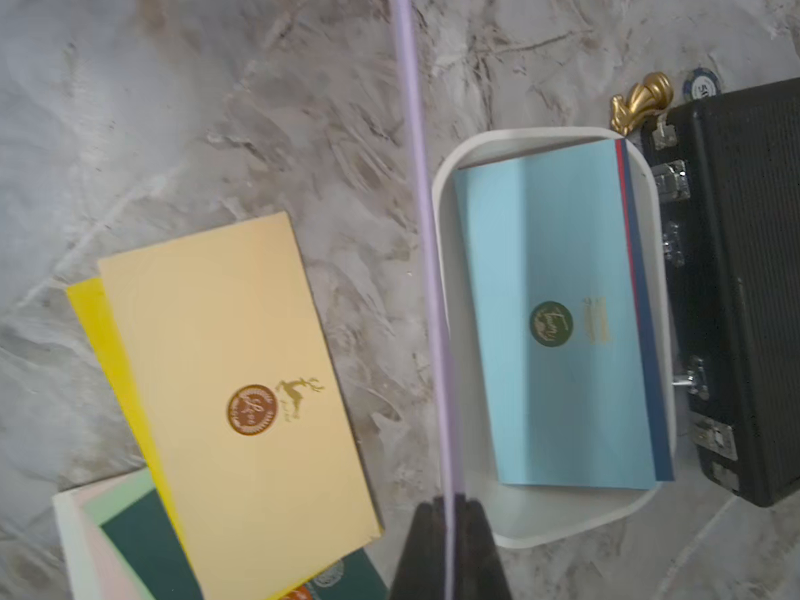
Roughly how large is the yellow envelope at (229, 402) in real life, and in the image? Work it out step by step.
True size ≈ 22.8 cm
Edge pixels: (181, 238), (285, 592)
Size in pixels = √((285 − 181)² + (592 − 238)²) = 369 px
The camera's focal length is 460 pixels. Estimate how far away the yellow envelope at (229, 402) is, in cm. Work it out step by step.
Distance from the camera = focal length × true size ÷ size in pixels = 460 × 22.8 ÷ 369 = 28.4 cm
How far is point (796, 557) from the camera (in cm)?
44.6
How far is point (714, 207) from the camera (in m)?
0.332
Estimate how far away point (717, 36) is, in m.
0.411
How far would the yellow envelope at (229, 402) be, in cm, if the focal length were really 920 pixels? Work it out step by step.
Distance from the camera = focal length × true size ÷ size in pixels = 920 × 22.8 ÷ 369 = 56.8 cm
